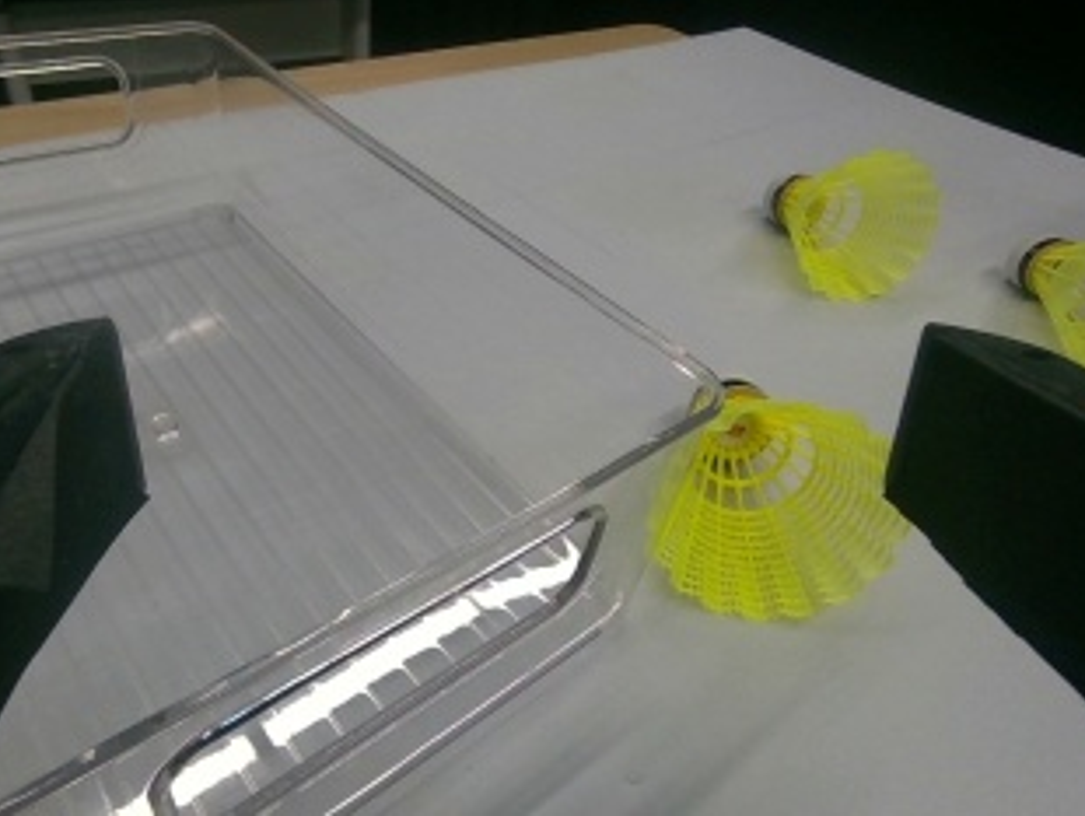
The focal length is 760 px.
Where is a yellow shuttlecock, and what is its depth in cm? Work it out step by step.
Pixel: (855, 211)
Edge pixels: (840, 161), (881, 295)
Span in the image = √((881 − 840)² + (295 − 161)²) = 140 px
Real span ≈ 6.2 cm
Distance from the camera = focal length × real span / span in the image = 760 × 6.2 / 140 = 33.7 cm
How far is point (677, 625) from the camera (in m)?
0.202
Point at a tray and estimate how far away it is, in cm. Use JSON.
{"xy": [418, 415], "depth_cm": 25.2}
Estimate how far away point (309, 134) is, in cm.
25.1
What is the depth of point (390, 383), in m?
0.262
